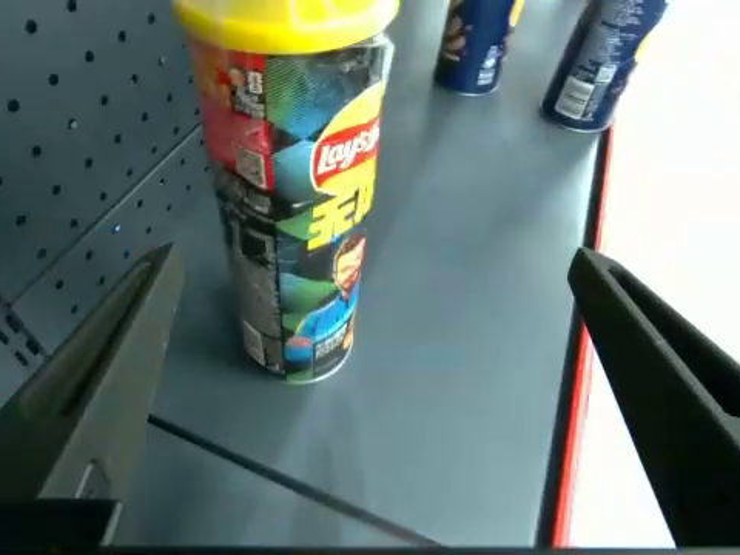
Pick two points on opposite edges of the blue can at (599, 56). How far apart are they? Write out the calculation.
Real size ≈ 5.9 cm
Endpoints: (568, 41), (631, 71)
Apparent size = √((631 - 568)² + (71 - 41)²) = 70 px
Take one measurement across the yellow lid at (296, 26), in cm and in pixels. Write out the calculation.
Real size ≈ 5.8 cm
Endpoints: (185, 26), (384, 26)
Apparent size = 384 - 185 = 199 px
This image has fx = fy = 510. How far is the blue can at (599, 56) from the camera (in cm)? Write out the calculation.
Distance = focal length · real size / apparent size = 510 · 5.9 / 70 = 43.0 cm
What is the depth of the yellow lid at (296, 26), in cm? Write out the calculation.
Distance = focal length · real size / apparent size = 510 · 5.8 / 199 = 14.9 cm
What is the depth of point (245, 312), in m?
0.26
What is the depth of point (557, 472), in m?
0.28
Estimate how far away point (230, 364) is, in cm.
31.3
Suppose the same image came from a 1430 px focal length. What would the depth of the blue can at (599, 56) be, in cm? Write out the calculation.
Distance = focal length · real size / apparent size = 1430 · 5.9 / 70 = 120.5 cm
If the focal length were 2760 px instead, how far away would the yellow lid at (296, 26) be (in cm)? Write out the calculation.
Distance = focal length · real size / apparent size = 2760 · 5.8 / 199 = 80.4 cm
